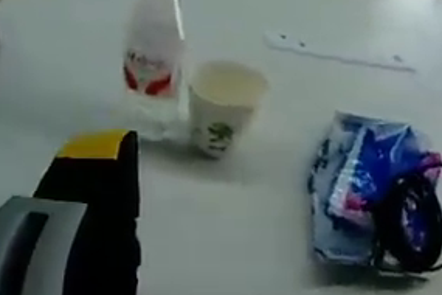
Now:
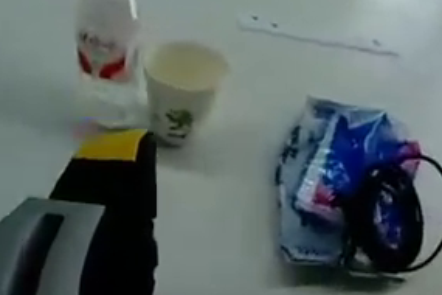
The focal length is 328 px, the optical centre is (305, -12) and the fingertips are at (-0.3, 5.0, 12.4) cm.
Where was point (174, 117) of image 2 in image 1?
[214, 129]
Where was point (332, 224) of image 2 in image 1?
[362, 228]
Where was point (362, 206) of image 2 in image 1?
[390, 210]
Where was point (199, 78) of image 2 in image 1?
[239, 95]
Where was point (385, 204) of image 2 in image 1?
[409, 210]
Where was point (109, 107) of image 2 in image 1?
[150, 121]
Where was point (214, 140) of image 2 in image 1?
[252, 152]
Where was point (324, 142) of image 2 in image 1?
[353, 153]
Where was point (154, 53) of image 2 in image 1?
[196, 71]
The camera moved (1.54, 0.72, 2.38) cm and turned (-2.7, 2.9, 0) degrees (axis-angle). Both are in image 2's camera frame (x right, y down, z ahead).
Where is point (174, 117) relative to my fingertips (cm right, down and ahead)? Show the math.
In image 1: (214, 129)
Lens distortion: too large to triangulate
Depth ≈ 23.8 cm
Right of the camera ≈ -10.7 cm
Down from the camera ≈ 10.5 cm
From the fingertips = (right, down, depth) − fingertips = (-10.7, 10.5, 23.8) − (-0.3, 5.0, 12.4) = (-10.4, 5.5, 11.4) cm
Between the fingers? no
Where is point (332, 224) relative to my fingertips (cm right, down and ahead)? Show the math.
In image 1: (362, 228)
Lens distortion: too large to triangulate
Depth ≈ 21.5 cm
Right of the camera ≈ 2.2 cm
Down from the camera ≈ 19.1 cm
From the fingertips = (right, down, depth) − fingertips = (2.2, 19.1, 21.5) − (-0.3, 5.0, 12.4) = (2.5, 14.1, 9.1) cm
Between the fingers? no
